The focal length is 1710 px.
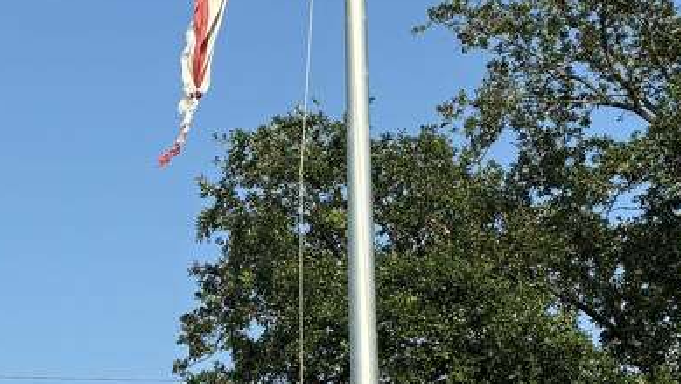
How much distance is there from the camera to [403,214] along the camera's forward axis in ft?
87.9

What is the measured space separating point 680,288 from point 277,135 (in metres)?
6.90

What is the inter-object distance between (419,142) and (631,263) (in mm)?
3913

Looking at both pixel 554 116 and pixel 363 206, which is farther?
pixel 554 116

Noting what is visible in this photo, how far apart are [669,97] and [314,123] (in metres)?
5.72

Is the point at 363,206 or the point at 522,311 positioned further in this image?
the point at 522,311

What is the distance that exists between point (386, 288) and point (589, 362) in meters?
2.98

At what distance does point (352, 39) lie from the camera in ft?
38.5

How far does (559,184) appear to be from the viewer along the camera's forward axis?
29146 mm

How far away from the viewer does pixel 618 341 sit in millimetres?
28216

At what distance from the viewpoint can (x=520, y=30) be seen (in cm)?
2987

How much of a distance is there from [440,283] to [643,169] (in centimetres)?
463

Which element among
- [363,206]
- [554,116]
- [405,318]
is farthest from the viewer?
[554,116]

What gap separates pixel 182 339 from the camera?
29.7 metres

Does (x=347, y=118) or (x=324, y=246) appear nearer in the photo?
(x=347, y=118)

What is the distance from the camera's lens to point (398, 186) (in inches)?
1079

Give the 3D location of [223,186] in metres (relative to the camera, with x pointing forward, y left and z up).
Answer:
(29.32, 2.01, 0.09)

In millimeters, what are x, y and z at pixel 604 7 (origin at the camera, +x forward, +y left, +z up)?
(29470, -4404, 3080)

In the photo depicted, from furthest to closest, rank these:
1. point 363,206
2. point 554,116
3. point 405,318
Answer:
point 554,116, point 405,318, point 363,206

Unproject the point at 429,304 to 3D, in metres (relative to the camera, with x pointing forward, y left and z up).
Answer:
(24.25, -1.24, -1.58)

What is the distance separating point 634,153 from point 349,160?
16137 millimetres

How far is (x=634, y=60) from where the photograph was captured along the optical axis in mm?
29182

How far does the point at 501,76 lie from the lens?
1180 inches
